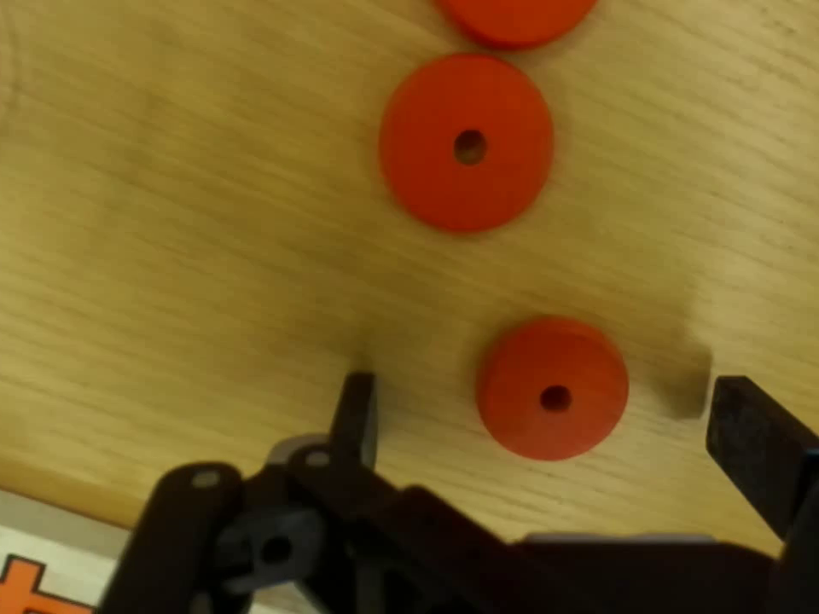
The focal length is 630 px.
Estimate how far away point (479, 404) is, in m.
0.16
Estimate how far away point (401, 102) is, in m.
0.13
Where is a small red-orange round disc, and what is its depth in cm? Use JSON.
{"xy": [510, 24], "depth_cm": 12.3}
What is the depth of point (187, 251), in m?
0.14
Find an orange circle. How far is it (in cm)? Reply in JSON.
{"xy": [468, 103], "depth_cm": 12.7}
